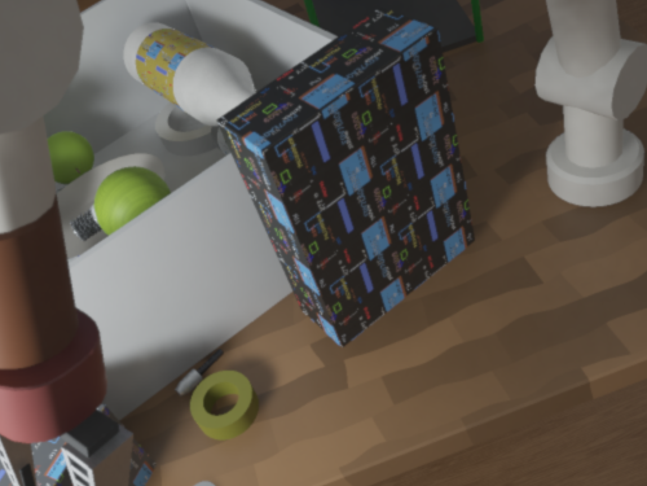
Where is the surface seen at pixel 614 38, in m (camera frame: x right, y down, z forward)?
(0.215, -0.153, 0.572)

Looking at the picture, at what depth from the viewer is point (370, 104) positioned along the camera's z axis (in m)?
0.526

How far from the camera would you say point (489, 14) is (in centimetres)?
92.9

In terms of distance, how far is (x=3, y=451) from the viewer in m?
0.375

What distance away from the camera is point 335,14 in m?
1.011

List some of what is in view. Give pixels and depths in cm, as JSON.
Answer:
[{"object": "plug", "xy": [197, 375], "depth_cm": 65.0}, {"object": "box", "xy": [356, 170], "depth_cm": 54.9}]

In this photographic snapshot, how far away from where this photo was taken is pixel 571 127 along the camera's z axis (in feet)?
2.126

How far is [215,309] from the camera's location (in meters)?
0.654

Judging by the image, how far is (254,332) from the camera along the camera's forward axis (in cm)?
68.1

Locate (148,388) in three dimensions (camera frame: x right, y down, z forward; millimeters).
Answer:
(-156, 129, 653)

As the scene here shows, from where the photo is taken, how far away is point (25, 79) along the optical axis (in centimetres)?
22.3

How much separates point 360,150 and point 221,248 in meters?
0.156
